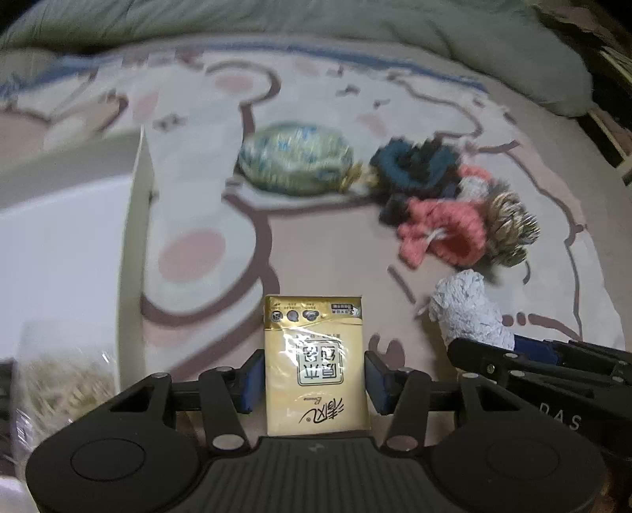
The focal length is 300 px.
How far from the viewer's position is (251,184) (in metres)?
0.224

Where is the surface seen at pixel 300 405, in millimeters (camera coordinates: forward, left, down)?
(130, 7, 54)

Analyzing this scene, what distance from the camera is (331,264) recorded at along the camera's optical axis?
21.0cm

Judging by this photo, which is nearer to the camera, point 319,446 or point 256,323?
point 319,446

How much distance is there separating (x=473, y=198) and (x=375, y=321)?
5.37 inches

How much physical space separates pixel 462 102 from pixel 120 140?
46.6 cm

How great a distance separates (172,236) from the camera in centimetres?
19.1

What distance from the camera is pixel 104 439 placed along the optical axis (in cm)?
5.1

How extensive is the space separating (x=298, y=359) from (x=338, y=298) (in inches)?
1.46

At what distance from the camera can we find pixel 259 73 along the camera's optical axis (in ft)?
0.925

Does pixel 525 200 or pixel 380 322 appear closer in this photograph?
pixel 380 322

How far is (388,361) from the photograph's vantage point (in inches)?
7.45

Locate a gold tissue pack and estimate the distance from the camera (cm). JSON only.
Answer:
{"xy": [315, 363], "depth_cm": 13.7}

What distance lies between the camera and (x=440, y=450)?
2.15 inches

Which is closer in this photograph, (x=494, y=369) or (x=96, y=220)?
(x=494, y=369)

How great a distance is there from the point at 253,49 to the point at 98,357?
1.385ft

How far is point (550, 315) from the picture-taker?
23.6 cm

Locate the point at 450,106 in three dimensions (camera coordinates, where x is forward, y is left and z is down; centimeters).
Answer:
(34.5, -20.1, -27.1)
